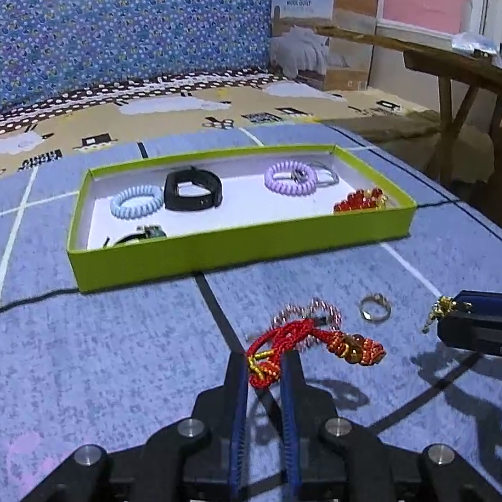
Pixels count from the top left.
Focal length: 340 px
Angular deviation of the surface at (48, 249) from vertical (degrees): 90 degrees
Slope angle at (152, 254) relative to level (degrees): 90 degrees
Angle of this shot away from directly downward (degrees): 54 degrees
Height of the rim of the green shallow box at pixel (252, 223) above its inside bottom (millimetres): 31 mm
